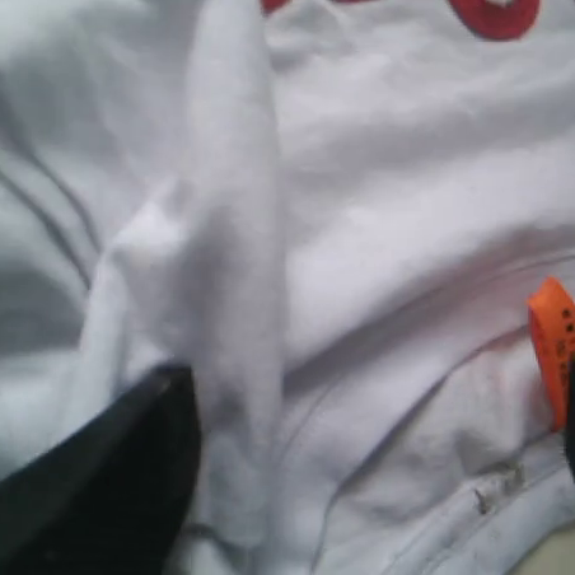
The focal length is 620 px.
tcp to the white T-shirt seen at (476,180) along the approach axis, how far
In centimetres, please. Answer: Close to 6.8 cm.
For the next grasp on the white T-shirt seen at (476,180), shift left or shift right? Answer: The answer is right.
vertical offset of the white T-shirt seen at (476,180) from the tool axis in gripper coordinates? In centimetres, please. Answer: Shift 2.7 cm up.
